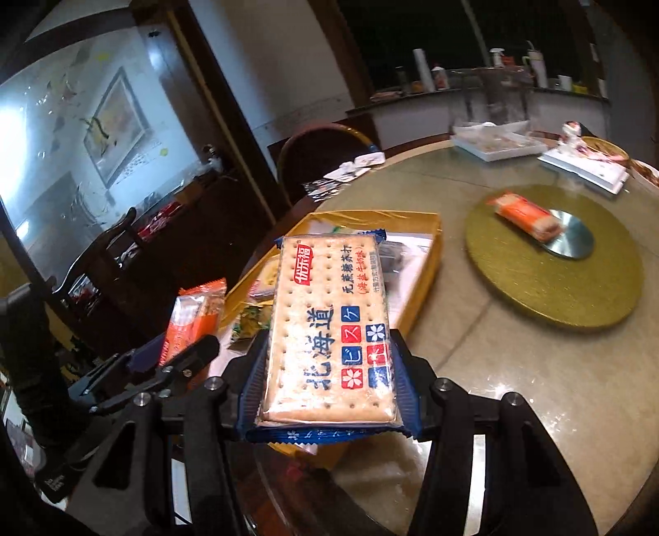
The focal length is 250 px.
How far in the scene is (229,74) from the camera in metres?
1.28

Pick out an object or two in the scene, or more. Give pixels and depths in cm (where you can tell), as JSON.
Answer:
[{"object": "gold box", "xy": [416, 297], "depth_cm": 23.1}, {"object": "small silver disc", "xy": [573, 239]}, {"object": "table", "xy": [542, 364]}, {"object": "blue-and-white cracker packet", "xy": [330, 330], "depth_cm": 11.0}, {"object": "gold mat", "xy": [536, 289], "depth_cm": 21.6}, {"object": "orange packet", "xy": [194, 322], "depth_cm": 16.9}]

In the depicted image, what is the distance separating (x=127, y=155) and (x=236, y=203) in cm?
68.6

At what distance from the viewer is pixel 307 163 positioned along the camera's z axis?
164.9 cm

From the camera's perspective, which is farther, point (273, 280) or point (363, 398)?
point (273, 280)

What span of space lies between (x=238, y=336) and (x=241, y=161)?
141.7 centimetres

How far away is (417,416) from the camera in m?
0.07

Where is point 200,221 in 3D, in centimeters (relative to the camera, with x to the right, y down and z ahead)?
(-61.0, -24.8, 110.6)

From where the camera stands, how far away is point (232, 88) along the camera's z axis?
1358 mm

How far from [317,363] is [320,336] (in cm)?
1.2

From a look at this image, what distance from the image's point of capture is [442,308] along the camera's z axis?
0.28 metres

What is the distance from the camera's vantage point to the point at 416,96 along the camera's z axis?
1.17 meters

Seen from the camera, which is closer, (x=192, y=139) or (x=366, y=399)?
(x=366, y=399)

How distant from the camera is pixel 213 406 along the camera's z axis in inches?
2.58

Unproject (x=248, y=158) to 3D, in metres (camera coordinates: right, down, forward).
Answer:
(-0.510, -0.739, 1.484)

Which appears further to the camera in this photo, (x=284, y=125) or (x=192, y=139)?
(x=284, y=125)

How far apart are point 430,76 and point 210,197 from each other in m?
1.43

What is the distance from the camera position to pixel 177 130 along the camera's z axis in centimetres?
113.2
